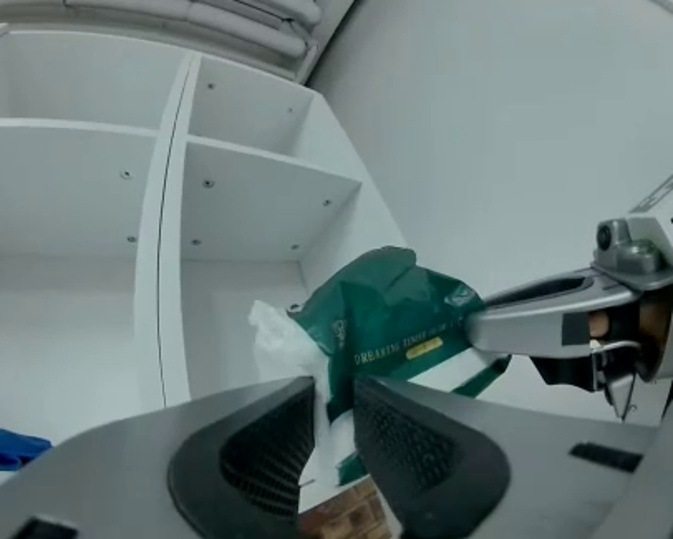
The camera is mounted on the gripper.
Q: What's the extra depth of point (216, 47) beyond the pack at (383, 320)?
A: 61.2 cm
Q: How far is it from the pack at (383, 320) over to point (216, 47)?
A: 122.2 cm
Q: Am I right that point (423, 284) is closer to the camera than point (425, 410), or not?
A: Nope
